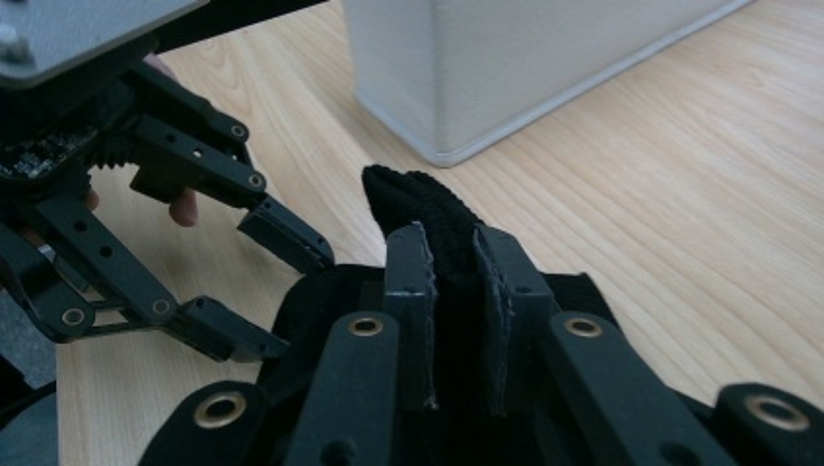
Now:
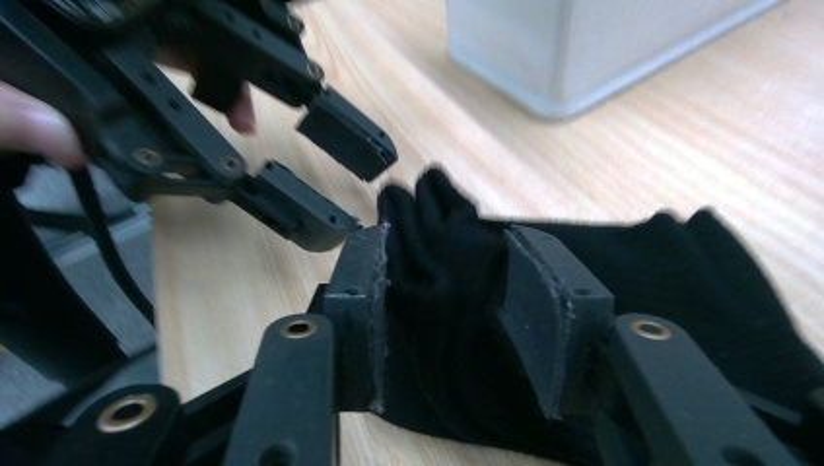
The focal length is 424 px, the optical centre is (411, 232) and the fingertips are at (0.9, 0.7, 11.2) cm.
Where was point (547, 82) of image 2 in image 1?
[432, 135]
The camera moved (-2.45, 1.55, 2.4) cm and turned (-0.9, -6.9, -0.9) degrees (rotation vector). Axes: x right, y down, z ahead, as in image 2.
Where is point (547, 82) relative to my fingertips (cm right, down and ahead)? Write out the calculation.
Same point in image 1: (432, 135)
Lens distortion: small
Corrected for the turn = (432, 135) rotated by (0.9, 6.9, 0.9) degrees = (486, 127)
Disparity in x = 486 - 547 = -61 px
Pixels from centre = 486 - 411 = 75 px
Depth = (focal length * move right - pixels from centre * move ahead) / disparity = (424 * (-2.45) - 75 * 2.4) / (-61) = (-1038.8 - 180) / (-61) = -1218.8 / (-61) = 20.0 cm
Right of the camera = (x - centre x) * depth / focal length = (547 - 411) * 20.0 / 424 = 6.4 cm
Down from the camera = (y - centre y) * depth / focal length = (82 - 232) * 20.0 / 424 = -7.1 cm
From the fingertips = (right, down, depth) - fingertips = (6.4, -7.1, 20.0) - (0.9, 0.7, 11.2) = (5.5, -7.8, 8.8) cm
Would closing now pinch that exact spot? no
